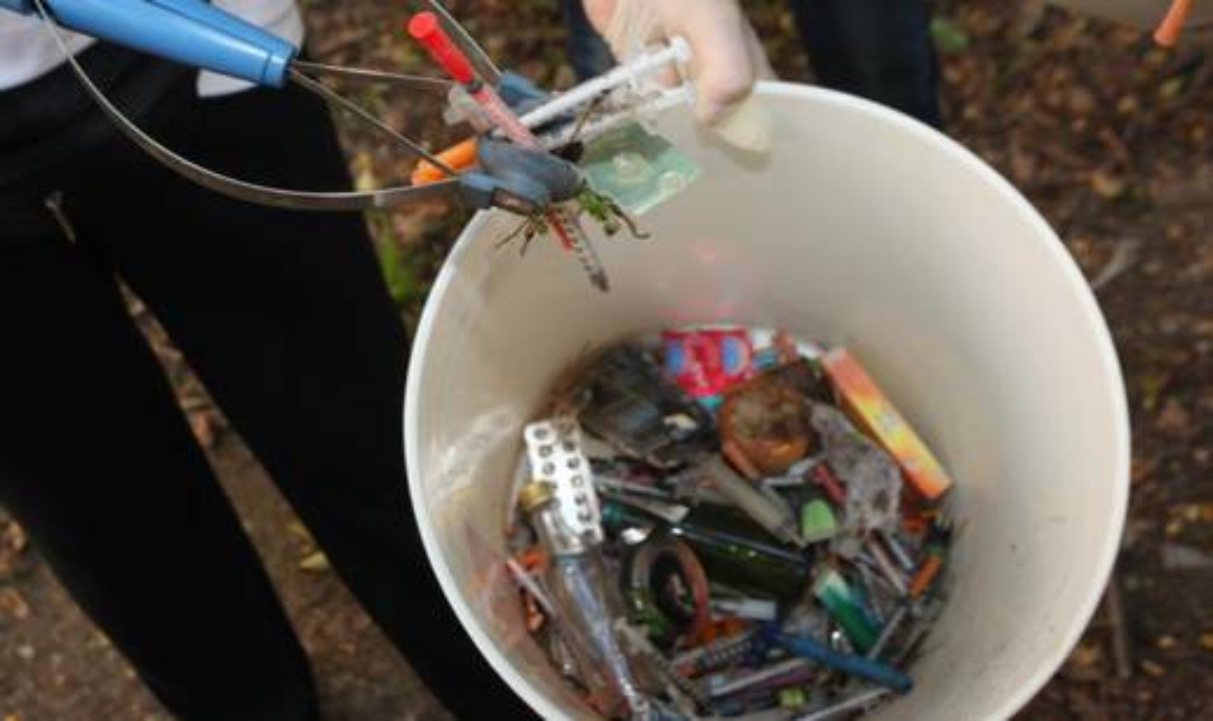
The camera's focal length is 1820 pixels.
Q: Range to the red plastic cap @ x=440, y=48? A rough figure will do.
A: 813 millimeters.
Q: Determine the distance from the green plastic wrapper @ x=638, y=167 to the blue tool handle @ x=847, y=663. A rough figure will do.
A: 319 millimeters.
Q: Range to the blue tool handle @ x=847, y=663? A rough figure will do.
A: 1034 millimeters.
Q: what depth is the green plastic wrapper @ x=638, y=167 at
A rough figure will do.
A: 911 millimeters.
